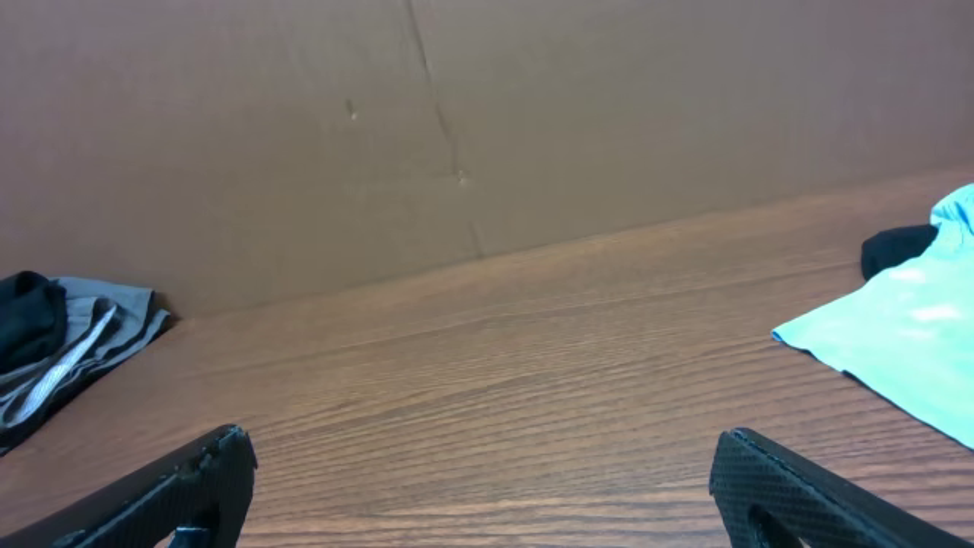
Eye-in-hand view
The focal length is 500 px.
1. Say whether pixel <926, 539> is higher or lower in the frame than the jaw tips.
Lower.
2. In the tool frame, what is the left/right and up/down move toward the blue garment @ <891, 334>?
Right 0.278 m and down 0.106 m.
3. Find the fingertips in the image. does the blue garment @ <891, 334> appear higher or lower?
Higher.
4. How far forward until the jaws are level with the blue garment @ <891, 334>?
0.217 m.
